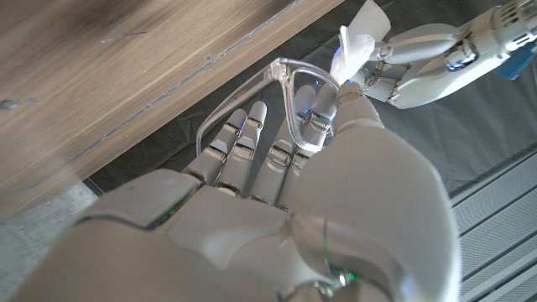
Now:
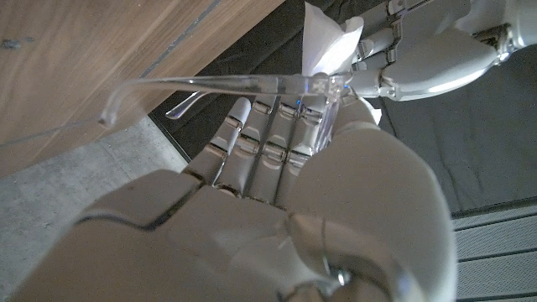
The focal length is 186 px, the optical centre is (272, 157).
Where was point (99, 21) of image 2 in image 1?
[105, 83]
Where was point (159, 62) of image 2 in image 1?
[129, 120]
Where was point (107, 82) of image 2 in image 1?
[69, 143]
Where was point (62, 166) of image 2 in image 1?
out of view
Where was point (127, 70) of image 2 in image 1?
[96, 130]
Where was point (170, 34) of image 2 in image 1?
[153, 95]
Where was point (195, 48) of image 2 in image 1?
[166, 107]
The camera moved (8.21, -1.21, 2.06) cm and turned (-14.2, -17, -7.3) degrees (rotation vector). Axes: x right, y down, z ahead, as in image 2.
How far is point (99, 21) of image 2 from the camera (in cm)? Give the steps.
In image 1: (105, 83)
Lens distortion: small, but non-square pixels can throw off triangulation
Depth ≈ 20.5 cm
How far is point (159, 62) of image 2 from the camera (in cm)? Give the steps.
In image 1: (129, 120)
Lens distortion: small, but non-square pixels can throw off triangulation
Depth ≈ 38.2 cm
